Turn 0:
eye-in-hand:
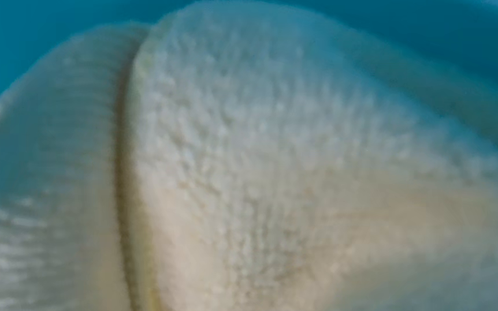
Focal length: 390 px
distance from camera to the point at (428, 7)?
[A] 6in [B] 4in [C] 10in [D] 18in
[B]
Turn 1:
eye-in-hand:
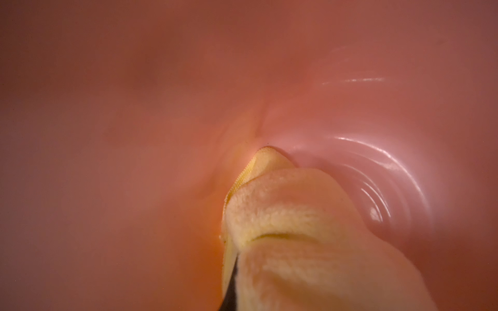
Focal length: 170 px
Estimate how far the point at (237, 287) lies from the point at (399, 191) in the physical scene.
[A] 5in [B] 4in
[B]
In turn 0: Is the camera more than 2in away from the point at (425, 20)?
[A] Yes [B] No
[A]
